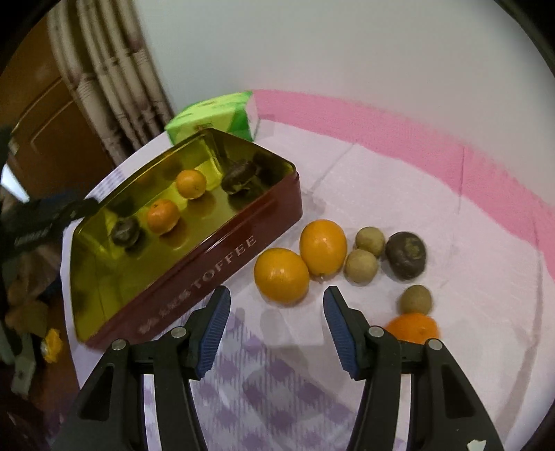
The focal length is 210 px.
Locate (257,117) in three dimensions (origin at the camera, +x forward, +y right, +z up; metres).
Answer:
(0.325, -0.031, 0.202)

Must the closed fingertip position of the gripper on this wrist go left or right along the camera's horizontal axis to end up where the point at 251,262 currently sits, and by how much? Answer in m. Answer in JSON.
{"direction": "left", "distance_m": 0.021}

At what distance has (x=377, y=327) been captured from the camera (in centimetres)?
7.4

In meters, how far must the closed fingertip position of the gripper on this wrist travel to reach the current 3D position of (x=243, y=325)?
0.040

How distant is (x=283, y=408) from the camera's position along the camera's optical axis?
10.2cm

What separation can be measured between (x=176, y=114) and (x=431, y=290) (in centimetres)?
123.9

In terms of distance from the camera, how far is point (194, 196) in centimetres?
22.0

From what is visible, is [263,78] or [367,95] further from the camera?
[263,78]

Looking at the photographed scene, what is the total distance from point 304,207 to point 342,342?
140mm

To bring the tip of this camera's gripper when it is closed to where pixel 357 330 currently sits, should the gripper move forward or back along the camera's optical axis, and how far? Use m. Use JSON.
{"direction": "back", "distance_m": 0.054}

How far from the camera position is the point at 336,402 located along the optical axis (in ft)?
0.329

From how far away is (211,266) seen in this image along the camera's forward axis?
0.145 m

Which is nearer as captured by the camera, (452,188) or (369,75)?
(452,188)

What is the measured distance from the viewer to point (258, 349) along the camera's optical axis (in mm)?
130

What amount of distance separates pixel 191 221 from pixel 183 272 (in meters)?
0.098

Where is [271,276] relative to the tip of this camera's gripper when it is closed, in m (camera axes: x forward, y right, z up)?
(0.001, -0.004, 0.011)

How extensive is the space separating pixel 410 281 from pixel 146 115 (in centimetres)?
121.5

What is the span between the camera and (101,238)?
8.54 inches

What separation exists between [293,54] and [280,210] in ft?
1.301

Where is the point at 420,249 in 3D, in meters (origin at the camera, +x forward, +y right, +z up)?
(0.132, 0.107, -0.011)

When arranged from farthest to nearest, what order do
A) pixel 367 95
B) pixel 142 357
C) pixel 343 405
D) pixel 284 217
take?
pixel 367 95 > pixel 284 217 > pixel 343 405 > pixel 142 357

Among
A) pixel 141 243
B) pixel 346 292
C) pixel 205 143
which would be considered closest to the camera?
pixel 346 292

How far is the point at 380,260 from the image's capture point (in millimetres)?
154

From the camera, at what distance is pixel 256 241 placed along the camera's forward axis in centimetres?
16.4

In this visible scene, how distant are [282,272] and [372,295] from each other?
2.76 inches

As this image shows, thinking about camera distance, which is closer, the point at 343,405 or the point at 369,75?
the point at 343,405

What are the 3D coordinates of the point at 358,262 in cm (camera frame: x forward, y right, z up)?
(13.8, 5.6, -1.9)
